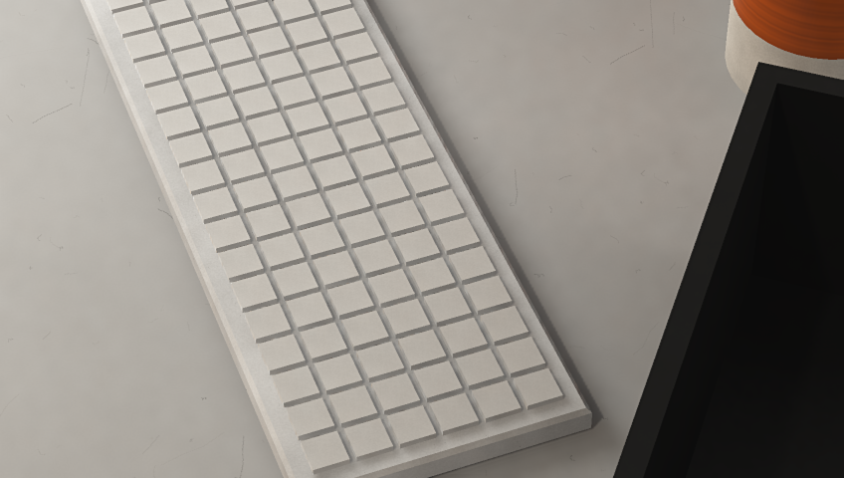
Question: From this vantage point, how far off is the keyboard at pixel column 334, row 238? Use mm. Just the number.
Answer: 1097

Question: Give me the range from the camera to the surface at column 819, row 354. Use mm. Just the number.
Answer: 1067

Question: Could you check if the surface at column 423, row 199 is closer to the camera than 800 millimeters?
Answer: nope

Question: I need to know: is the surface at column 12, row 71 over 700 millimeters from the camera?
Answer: yep

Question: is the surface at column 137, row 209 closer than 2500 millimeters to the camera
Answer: yep

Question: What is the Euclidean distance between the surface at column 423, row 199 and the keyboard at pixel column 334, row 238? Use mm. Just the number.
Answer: 46

